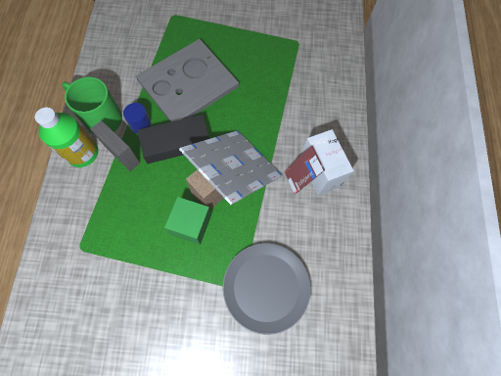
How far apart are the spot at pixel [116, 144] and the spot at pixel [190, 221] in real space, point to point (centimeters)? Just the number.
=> 18.7
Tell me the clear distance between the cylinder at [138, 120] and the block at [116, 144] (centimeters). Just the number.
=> 3.5
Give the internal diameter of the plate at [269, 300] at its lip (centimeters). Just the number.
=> 14.5
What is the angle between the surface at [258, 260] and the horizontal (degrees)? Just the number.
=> 1
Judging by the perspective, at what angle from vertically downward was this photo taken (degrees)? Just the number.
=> 19
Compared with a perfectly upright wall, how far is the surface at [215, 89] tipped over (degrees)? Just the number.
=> 89
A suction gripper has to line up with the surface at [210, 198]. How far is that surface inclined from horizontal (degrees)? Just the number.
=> 89
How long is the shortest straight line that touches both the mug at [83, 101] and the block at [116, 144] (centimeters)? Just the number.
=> 1.6
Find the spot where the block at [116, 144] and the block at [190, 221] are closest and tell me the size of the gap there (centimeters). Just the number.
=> 12.1
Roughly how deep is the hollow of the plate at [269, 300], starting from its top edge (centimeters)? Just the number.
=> 1.0
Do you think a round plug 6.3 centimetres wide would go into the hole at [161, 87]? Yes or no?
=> No.
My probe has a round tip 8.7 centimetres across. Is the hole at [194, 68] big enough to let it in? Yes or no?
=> No.
